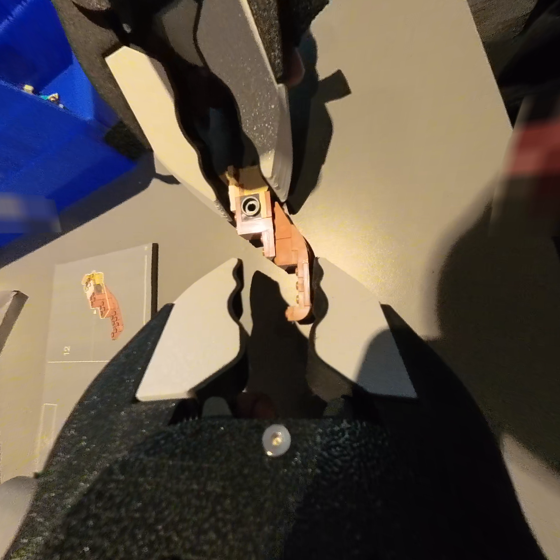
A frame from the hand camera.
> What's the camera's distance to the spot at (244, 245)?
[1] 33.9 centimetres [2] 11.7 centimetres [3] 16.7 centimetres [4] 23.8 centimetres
3
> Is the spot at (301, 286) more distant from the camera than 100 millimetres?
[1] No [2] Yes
2
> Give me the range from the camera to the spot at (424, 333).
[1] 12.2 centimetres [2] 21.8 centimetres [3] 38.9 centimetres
1
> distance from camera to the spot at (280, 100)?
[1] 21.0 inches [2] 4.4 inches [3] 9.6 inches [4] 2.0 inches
2
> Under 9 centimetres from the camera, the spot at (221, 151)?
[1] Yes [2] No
2
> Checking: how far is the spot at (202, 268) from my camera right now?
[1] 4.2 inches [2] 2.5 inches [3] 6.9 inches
3
